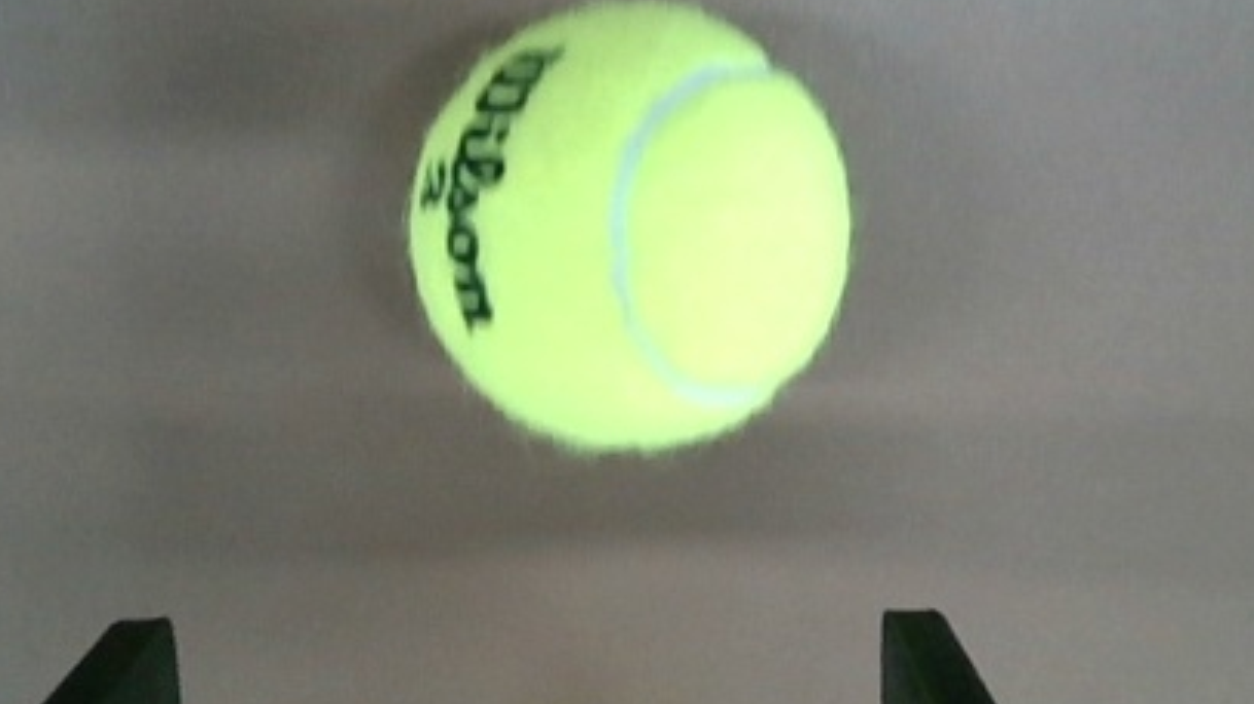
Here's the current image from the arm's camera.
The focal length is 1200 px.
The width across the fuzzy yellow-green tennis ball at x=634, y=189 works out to 6.1 cm.
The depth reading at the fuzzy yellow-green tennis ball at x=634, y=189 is 15.4 cm.
